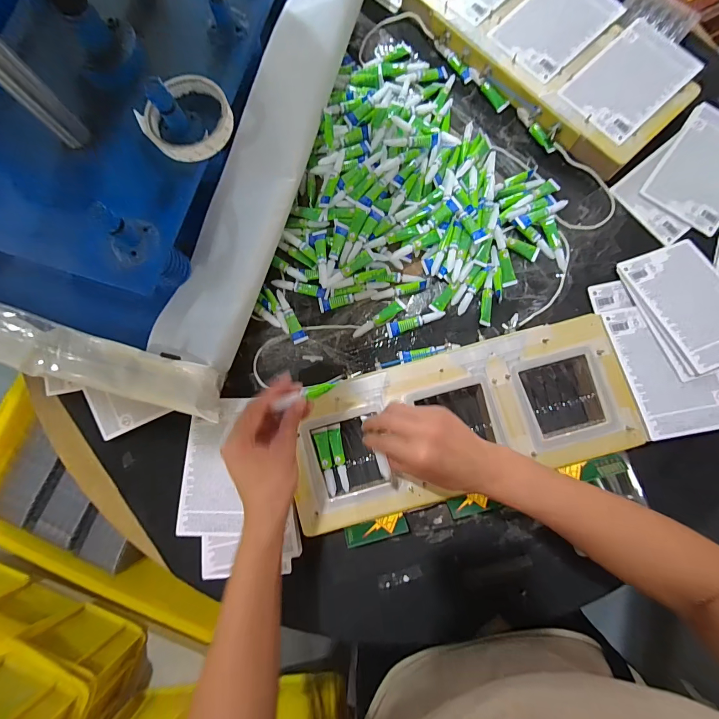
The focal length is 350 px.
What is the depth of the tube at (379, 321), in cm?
48.5
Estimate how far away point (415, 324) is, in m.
0.48
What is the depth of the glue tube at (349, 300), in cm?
49.3
